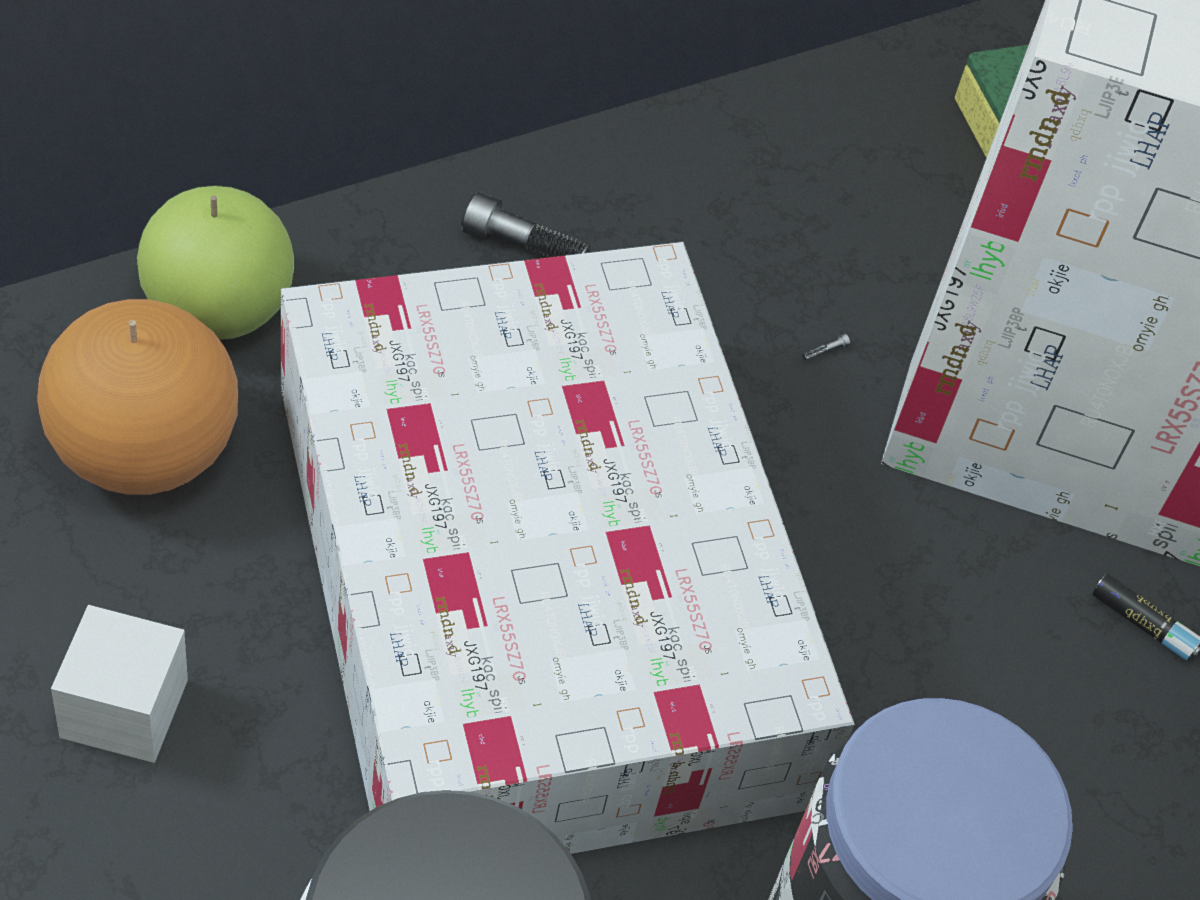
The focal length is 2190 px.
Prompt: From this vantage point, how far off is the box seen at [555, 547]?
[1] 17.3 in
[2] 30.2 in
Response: 2

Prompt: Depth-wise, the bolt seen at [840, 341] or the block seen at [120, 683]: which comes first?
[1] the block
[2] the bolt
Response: 1

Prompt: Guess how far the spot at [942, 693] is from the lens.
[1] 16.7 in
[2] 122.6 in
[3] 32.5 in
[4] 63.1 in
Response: 3

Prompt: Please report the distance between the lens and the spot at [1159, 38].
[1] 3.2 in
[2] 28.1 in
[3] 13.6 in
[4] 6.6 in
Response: 2

